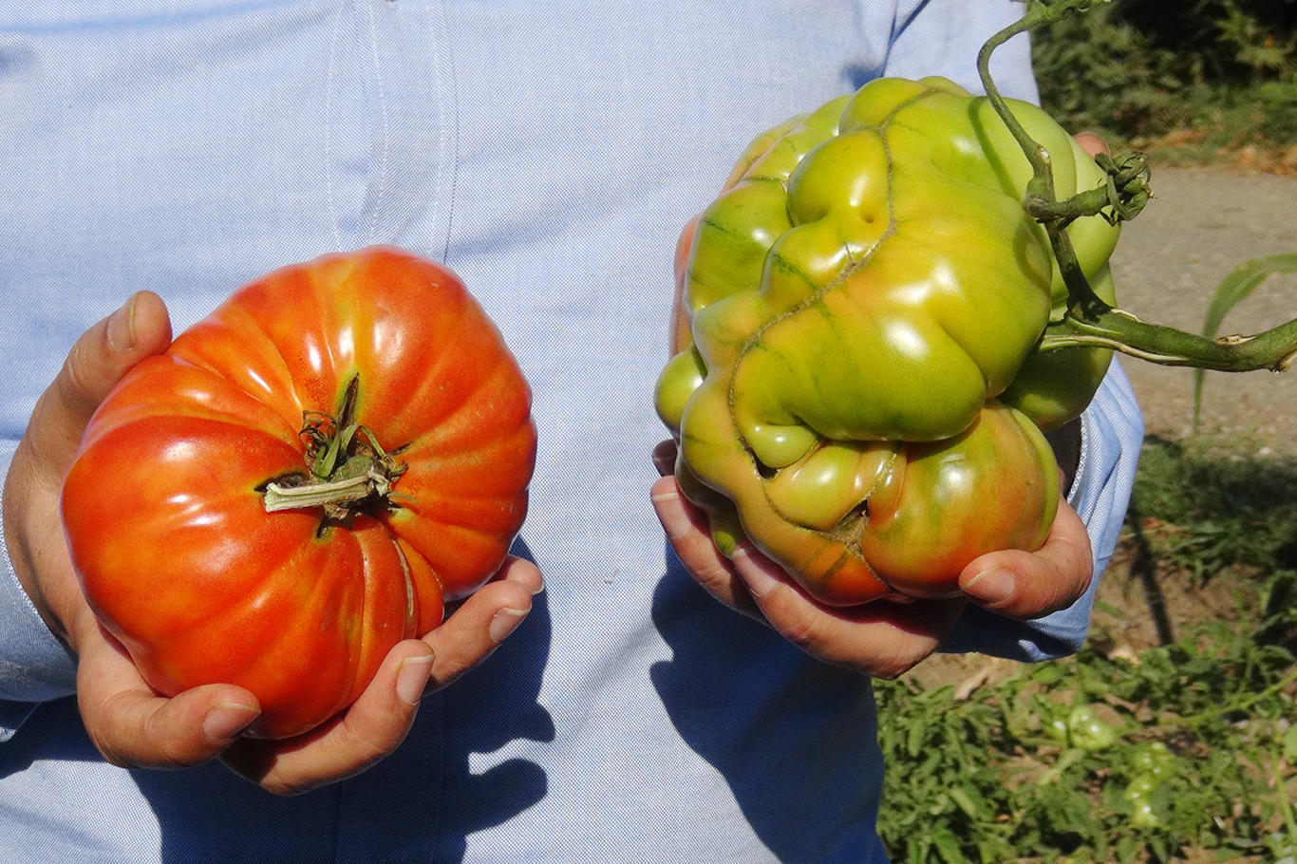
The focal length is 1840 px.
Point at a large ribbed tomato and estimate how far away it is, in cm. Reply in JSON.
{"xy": [304, 484], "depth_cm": 50.5}
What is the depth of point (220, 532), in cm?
48.8
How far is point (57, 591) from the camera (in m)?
0.547
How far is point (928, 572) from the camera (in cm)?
51.2
